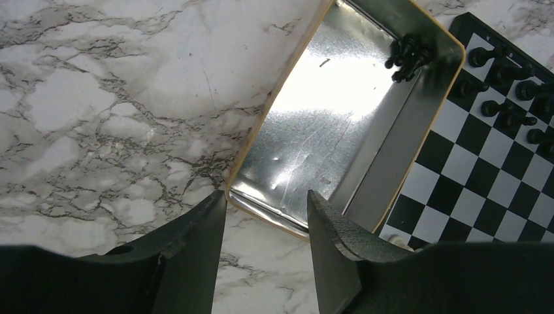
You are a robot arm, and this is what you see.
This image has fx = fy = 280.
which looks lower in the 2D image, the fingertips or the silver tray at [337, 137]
the fingertips
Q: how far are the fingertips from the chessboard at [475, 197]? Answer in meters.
0.243 m
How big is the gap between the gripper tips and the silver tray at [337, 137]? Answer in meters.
0.129 m
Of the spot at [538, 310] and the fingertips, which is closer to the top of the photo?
the fingertips
